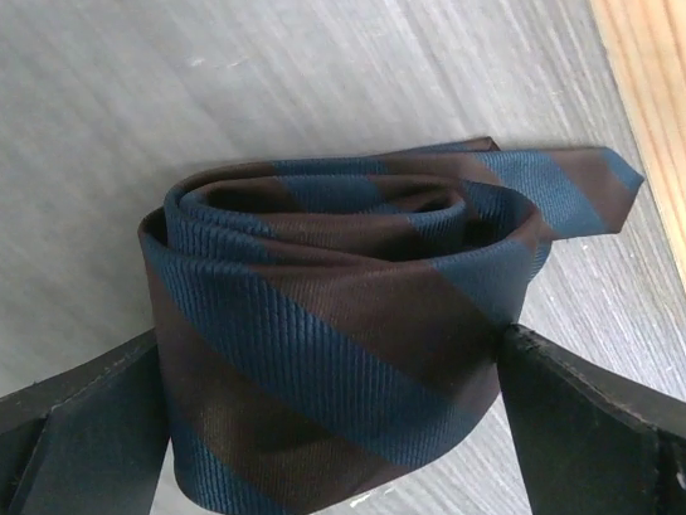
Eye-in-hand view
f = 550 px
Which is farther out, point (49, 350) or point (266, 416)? Seen from the camera, of point (49, 350) and point (266, 416) the further one is point (49, 350).
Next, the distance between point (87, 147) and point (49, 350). Going straight from point (87, 147) to point (49, 350) covers 52 mm.
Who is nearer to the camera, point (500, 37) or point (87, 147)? Between point (500, 37) and point (87, 147), the one more in the foreground is point (87, 147).
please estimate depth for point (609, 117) The z-distance from the camera to point (609, 117) is 213 mm.
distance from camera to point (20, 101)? Point (20, 101) appears at a camera distance of 123 mm.
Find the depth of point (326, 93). In this image, the depth of point (326, 93) is roughly 156 mm.
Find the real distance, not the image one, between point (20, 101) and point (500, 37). Point (20, 101) and point (500, 37) sit about 142 mm from each other.
